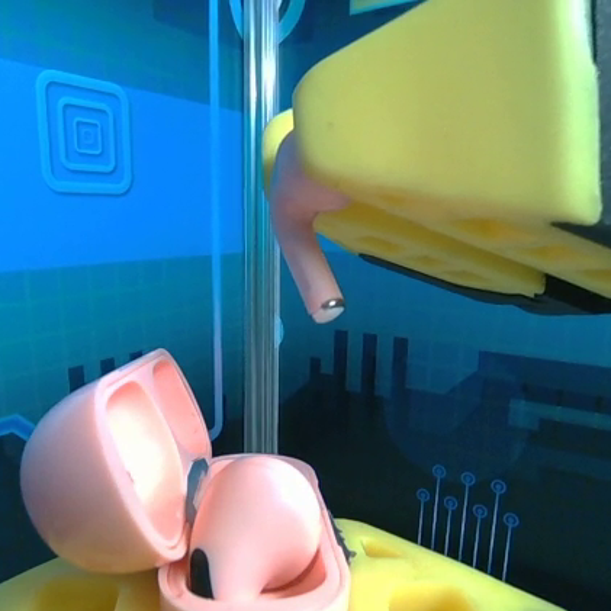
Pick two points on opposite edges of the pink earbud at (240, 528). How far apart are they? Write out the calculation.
Physical size ≈ 1.4 cm
Opposite edges: (192, 528), (321, 528)
Size in the image = 321 − 192 = 129 px
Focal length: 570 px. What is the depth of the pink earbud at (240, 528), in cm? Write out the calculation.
Distance = focal length × physical size / size in the image = 570 × 1.4 / 129 = 6.2 cm
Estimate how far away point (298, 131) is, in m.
0.08
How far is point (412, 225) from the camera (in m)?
0.09
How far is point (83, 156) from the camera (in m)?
0.58
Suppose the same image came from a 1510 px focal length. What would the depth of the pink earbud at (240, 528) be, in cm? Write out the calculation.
Distance = focal length × physical size / size in the image = 1510 × 1.4 / 129 = 16.4 cm
